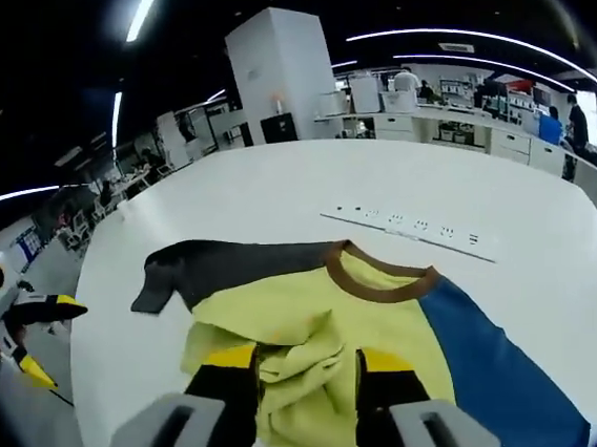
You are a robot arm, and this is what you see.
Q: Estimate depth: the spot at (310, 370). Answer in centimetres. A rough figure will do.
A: 13
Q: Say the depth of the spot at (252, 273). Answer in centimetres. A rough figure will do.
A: 29
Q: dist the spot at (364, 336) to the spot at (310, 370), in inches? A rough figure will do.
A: 3
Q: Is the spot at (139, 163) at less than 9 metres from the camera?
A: Yes.
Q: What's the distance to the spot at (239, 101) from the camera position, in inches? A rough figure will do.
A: 110
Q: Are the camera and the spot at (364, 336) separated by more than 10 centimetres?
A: Yes.
